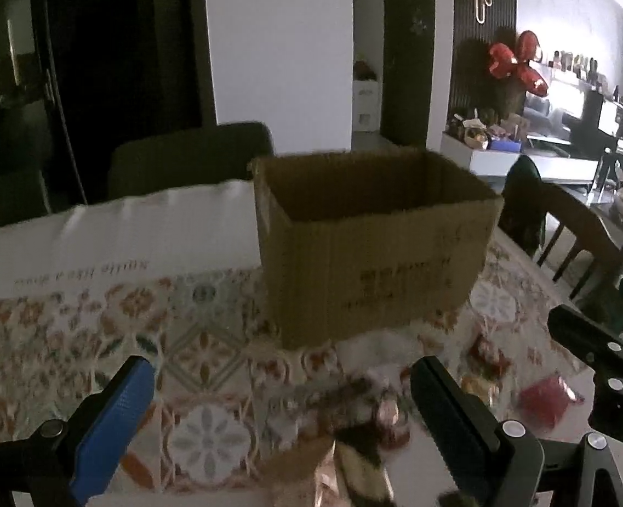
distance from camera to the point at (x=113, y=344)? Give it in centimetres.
around 33 centimetres
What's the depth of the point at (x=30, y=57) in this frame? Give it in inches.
around 36 inches
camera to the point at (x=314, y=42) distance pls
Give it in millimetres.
around 1201 millimetres
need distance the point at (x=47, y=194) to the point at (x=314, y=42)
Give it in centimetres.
around 114 centimetres
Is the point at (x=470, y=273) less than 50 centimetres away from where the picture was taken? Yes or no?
yes
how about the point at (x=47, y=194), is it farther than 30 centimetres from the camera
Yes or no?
yes
